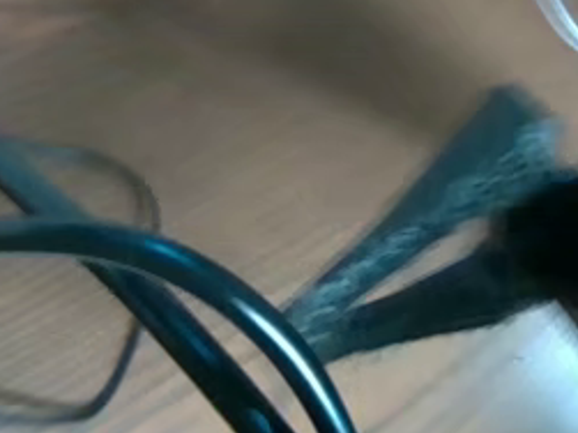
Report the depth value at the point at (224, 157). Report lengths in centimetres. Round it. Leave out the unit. 38
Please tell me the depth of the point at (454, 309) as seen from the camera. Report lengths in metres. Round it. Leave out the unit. 0.19
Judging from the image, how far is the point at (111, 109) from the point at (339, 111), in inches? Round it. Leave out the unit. 5
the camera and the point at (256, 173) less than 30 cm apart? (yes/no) No
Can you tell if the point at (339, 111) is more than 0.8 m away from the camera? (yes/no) No
